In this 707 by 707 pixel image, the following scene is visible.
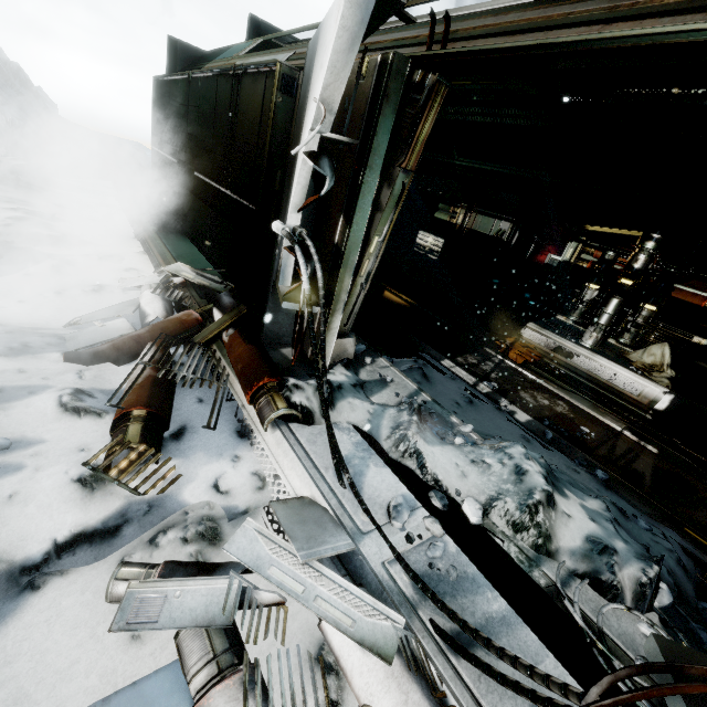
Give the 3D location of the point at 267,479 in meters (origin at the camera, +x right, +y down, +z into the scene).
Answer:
(-0.62, 0.92, 2.56)

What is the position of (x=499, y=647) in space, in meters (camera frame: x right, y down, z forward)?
(0.63, 1.27, 1.52)

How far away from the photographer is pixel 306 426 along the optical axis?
9.40ft

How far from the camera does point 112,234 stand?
21.5 feet

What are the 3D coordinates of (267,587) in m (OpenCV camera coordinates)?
(-0.49, 1.34, 2.03)

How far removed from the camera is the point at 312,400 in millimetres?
2959

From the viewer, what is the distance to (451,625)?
1.80 meters

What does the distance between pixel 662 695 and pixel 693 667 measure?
11cm

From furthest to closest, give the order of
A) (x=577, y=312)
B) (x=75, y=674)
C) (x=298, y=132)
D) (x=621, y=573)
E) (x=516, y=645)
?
(x=577, y=312)
(x=298, y=132)
(x=621, y=573)
(x=516, y=645)
(x=75, y=674)

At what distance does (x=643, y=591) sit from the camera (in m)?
2.17

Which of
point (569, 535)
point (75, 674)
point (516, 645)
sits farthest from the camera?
point (569, 535)

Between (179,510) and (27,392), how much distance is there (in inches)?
58.3

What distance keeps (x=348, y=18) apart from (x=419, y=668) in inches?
128

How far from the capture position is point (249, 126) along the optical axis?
4281mm

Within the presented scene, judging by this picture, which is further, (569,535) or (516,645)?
(569,535)

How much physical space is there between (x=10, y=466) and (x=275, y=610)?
1.79 m

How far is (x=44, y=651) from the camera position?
1.63 meters

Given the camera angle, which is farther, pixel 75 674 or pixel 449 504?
pixel 449 504

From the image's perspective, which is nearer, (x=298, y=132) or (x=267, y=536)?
(x=267, y=536)

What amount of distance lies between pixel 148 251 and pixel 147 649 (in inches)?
237

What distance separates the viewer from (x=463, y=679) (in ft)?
5.27

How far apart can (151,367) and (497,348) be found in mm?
6116

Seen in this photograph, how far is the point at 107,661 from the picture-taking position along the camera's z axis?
5.35 feet
